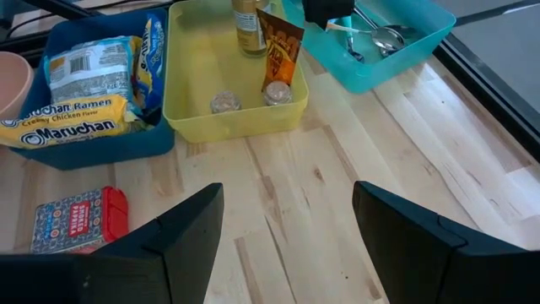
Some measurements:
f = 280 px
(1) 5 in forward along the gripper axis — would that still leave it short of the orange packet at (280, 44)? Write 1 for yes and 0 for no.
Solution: 1
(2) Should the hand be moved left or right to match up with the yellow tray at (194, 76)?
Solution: Left
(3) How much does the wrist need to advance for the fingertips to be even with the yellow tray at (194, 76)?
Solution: 15.0 in
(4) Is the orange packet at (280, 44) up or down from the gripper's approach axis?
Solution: Up
